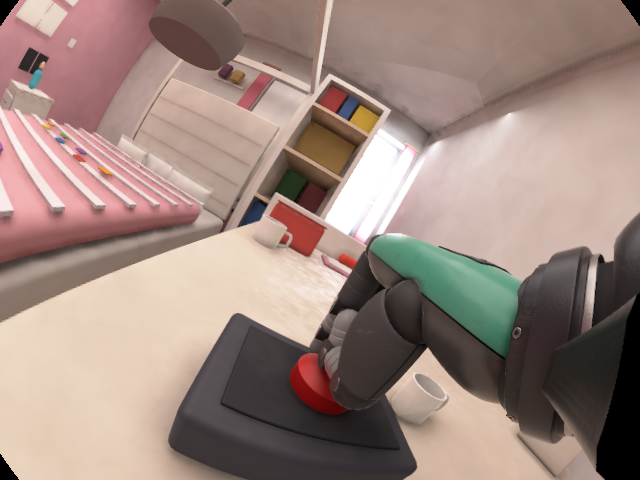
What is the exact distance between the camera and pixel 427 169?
7.379 ft

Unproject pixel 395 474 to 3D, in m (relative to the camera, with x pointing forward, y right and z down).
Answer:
(0.100, 0.055, 0.171)

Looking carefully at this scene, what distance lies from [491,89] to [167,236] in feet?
8.735

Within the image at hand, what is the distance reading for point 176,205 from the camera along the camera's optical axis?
43.13 inches

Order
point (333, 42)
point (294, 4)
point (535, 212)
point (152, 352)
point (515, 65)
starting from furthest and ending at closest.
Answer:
1. point (333, 42)
2. point (294, 4)
3. point (515, 65)
4. point (535, 212)
5. point (152, 352)

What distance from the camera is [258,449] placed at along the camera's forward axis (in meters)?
0.087

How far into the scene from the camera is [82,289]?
0.472ft

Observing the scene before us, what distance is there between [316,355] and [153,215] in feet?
3.543

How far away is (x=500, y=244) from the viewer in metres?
0.929

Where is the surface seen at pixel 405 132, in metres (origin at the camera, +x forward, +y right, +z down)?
(2.611, 1.094, -1.375)

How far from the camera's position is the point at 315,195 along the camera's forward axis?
2.099 meters

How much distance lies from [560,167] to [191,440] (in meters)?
1.456

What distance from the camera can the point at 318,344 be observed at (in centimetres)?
18.7

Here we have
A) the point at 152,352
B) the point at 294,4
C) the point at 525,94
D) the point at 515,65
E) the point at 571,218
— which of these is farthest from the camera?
the point at 294,4

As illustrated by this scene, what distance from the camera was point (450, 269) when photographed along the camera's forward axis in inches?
3.12

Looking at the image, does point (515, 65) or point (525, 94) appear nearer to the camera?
point (515, 65)

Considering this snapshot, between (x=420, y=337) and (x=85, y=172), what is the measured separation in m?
1.292

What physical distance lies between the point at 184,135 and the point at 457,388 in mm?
2741

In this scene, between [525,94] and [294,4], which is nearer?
[525,94]

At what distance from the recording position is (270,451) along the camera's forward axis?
88 millimetres

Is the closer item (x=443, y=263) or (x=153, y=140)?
(x=443, y=263)

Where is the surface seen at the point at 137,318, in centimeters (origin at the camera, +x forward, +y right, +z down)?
(17.7, -18.8, 8.1)

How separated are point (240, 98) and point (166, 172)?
1.384 m
